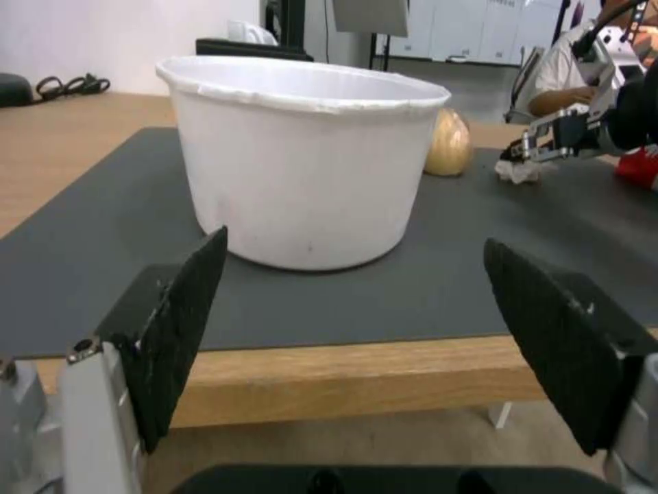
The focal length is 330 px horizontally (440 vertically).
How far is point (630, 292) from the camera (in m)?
0.254
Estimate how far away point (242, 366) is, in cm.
18.1
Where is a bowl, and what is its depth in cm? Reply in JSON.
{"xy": [301, 158], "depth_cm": 20.3}
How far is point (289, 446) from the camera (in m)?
1.068
